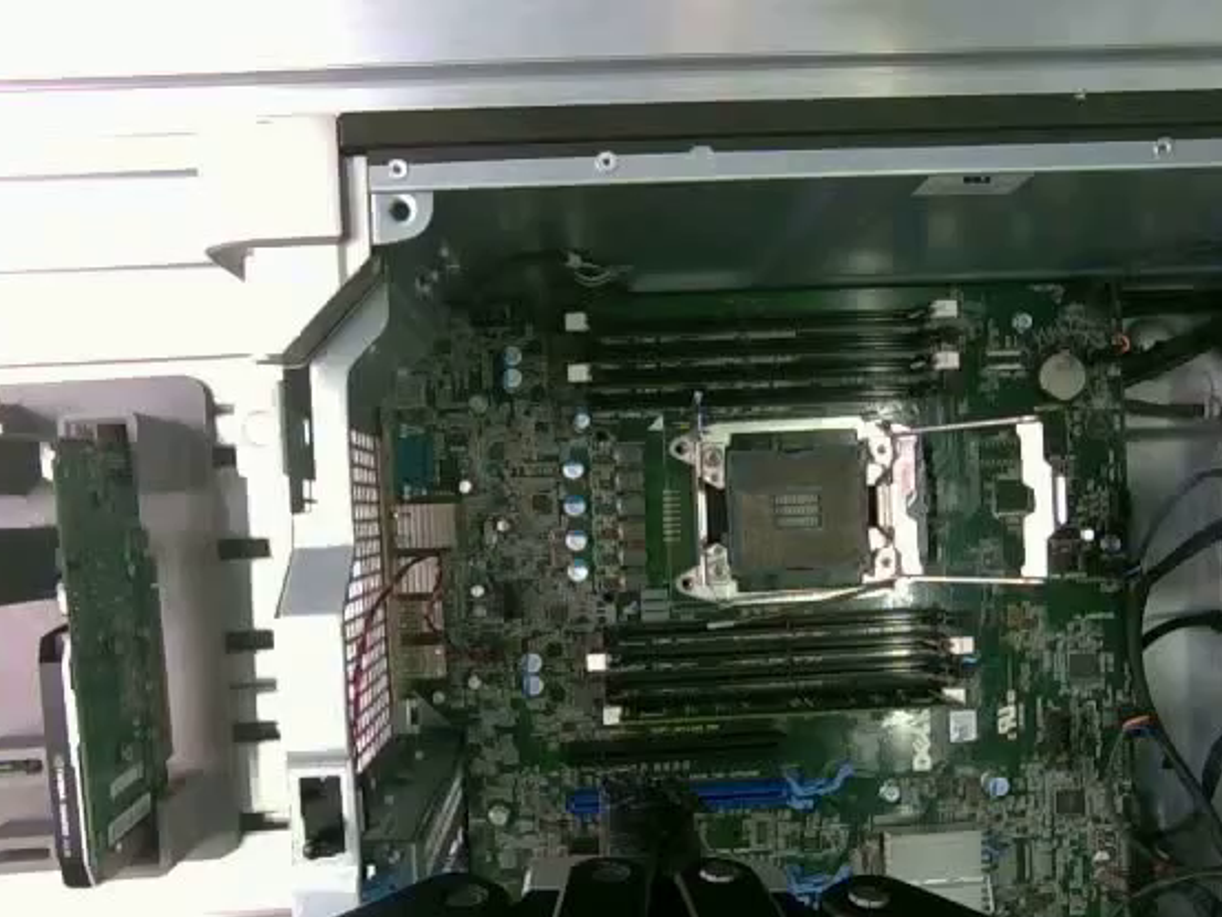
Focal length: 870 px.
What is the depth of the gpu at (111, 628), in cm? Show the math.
Real size ≈ 16.3 cm
Edges: (108, 424), (116, 871)
Apparent size = sqrt((116 - 108)^2 + (871 - 424)^2) = 447 px
Distance from the camera = focal length * real size / apparent size = 870 * 16.3 / 447 = 31.7 cm
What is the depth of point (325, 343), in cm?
22.1
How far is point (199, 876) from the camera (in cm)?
37.8
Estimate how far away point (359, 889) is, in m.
0.214
